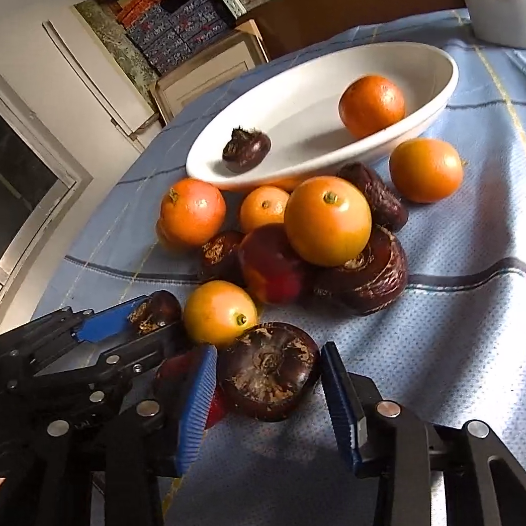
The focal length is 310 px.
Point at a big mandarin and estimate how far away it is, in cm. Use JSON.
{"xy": [327, 216], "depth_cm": 11.2}
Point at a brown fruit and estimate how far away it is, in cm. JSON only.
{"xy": [266, 370], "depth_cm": 11.4}
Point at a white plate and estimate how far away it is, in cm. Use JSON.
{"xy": [293, 107], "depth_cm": 30.4}
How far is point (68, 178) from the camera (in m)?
1.148
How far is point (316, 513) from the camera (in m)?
0.090
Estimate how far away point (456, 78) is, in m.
0.149
